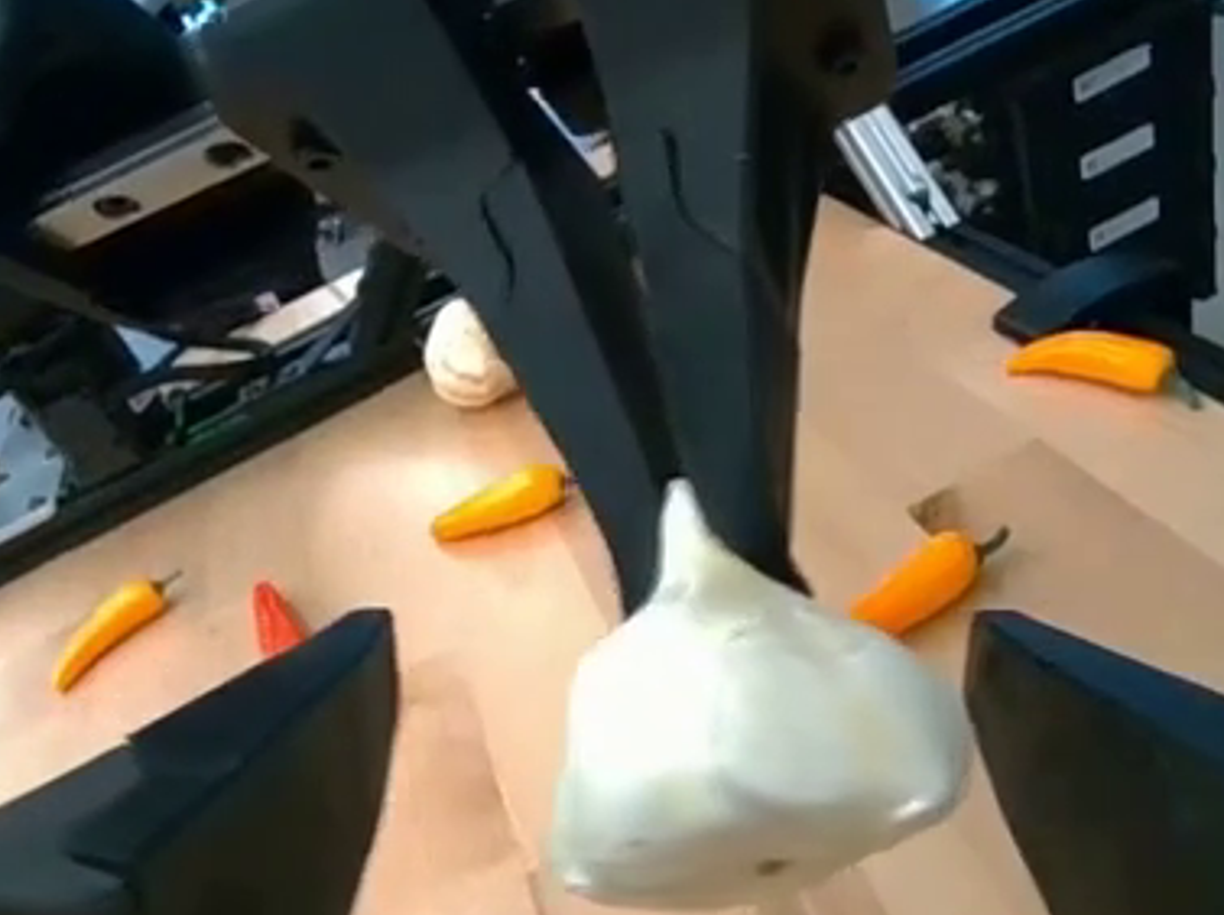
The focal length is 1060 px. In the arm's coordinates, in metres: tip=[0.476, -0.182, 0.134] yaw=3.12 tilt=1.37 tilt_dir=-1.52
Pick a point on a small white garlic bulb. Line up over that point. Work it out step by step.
Small white garlic bulb: at (767, 747)
Where the gripper would land: (696, 670)
Offset right in the image: about 0.009 m
Offset up in the image: about -0.024 m
Image right, in the arm's axes = (cos(yaw), sin(yaw)) = (cos(3.12), sin(3.12)) = (-1.000, 0.022)
Image up, in the arm's axes = (-sin(yaw), cos(yaw)) = (-0.022, -1.000)
Move = offset right * image right + offset up * image up = 0.009 * (-1.000, 0.022) + (-0.024) * (-0.022, -1.000) = (-0.008, 0.024) m
Goal = tip + move = (0.476, -0.182) + (-0.008, 0.024) = (0.468, -0.158) m
Distance to move = sqrt((-0.008)^2 + 0.024^2) = 0.025 m
Lined up already (within 0.02 m)? 0.025 >= 0.02, so no
